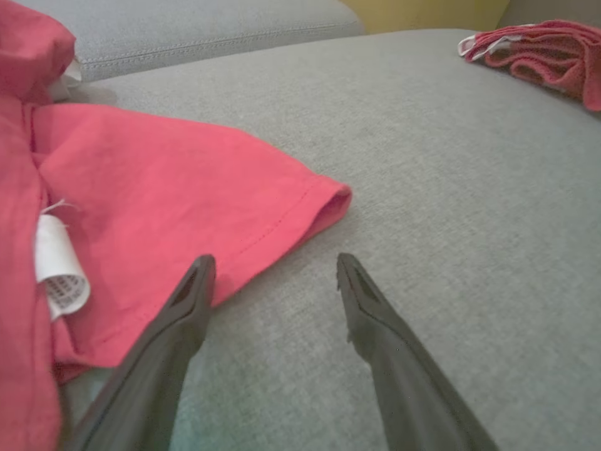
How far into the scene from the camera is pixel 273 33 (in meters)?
0.459

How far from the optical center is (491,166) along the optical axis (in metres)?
0.187

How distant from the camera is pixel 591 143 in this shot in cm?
23.4

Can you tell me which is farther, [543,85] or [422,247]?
[543,85]

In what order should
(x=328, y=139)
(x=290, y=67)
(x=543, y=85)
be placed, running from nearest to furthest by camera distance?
(x=328, y=139) → (x=290, y=67) → (x=543, y=85)

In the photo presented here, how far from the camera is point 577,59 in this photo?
261mm

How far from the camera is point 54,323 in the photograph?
84 millimetres

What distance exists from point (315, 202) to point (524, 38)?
0.285 metres

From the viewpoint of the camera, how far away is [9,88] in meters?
0.131

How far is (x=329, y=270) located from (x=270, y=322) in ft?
0.105

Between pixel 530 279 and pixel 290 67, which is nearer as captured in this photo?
pixel 530 279

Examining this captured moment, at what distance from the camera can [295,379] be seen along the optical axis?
94mm

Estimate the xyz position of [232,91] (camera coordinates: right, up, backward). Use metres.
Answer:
(-0.047, 0.093, -0.213)

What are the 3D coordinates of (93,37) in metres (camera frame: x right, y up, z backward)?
(-0.251, 0.230, -0.352)

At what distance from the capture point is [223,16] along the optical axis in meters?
0.433

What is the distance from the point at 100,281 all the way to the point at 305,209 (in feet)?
0.268

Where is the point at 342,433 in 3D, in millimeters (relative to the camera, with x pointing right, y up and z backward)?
(12, -61, -87)

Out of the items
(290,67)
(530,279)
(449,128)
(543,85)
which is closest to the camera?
(530,279)

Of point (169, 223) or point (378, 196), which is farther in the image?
point (378, 196)

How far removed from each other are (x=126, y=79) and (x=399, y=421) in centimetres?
27.0

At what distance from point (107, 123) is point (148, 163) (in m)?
0.028

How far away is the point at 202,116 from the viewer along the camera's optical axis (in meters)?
0.186

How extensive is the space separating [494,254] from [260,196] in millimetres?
107
